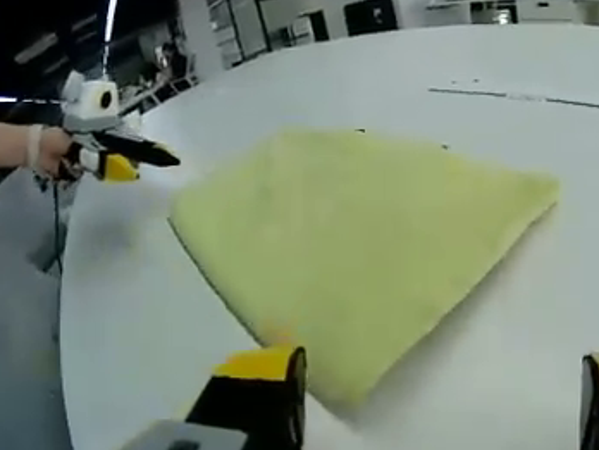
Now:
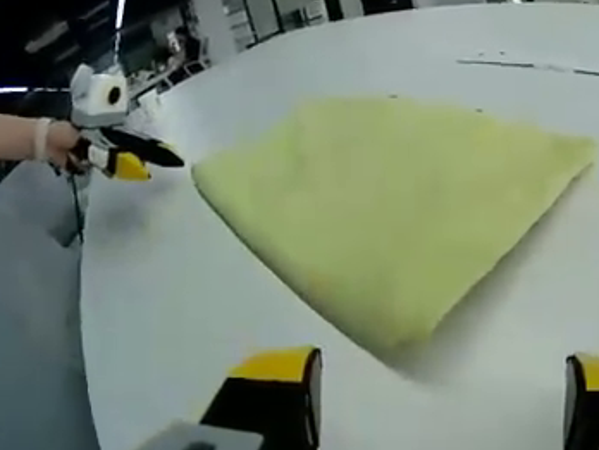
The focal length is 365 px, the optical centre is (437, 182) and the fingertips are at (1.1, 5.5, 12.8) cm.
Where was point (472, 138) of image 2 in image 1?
[435, 177]
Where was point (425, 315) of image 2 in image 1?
[366, 373]
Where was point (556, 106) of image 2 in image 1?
[525, 139]
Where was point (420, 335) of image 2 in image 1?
[357, 395]
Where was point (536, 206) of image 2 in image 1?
[490, 254]
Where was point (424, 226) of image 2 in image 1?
[378, 273]
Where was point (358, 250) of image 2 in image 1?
[314, 296]
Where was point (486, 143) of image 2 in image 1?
[448, 182]
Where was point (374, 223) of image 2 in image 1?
[331, 267]
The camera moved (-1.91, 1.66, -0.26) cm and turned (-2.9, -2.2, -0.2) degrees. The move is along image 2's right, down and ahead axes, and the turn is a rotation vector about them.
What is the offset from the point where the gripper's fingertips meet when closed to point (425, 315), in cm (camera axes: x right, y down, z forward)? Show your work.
In image 1: (366, 373)
Lens distortion: too large to triangulate
Depth by eye ≈ 15.1 cm
Right of the camera ≈ -0.6 cm
Down from the camera ≈ 5.7 cm
Offset = (right, down, depth) - fingertips = (-0.6, 5.7, 15.1) - (1.1, 5.5, 12.8) = (-1.7, 0.2, 2.3) cm
Between the fingers? no
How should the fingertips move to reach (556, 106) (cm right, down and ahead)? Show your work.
In image 1: (525, 139)
Lens distortion: too large to triangulate
Depth by eye ≈ 33.3 cm
Right of the camera ≈ 11.5 cm
Down from the camera ≈ -7.4 cm
Offset = (right, down, depth) - fingertips = (11.5, -7.4, 33.3) - (1.1, 5.5, 12.8) = (10.4, -12.9, 20.5) cm
Between the fingers? no
